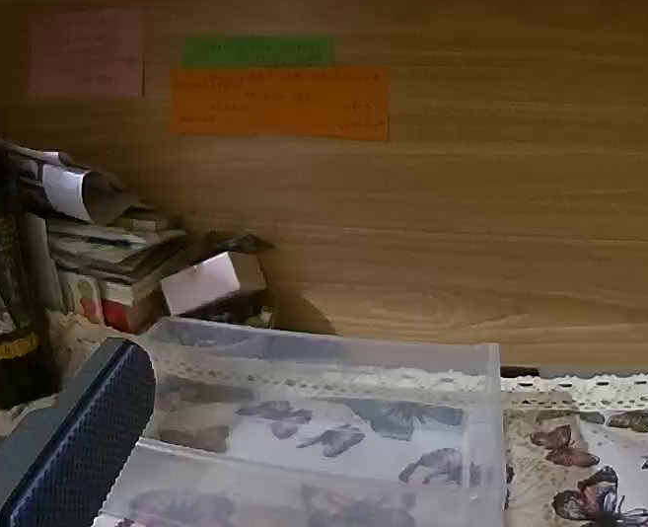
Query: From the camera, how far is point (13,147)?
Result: Along the camera's viewing axis, point (13,147) is 46.3cm out.
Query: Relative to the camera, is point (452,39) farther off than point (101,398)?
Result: Yes.
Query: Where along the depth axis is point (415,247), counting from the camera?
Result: Point (415,247) appears at a camera distance of 54.2cm.
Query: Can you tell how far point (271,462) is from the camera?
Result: Relative to the camera, point (271,462) sits at a depth of 42.0cm.
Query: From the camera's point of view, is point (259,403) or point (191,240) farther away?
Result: Of point (191,240) and point (259,403), the one with the larger depth is point (191,240).
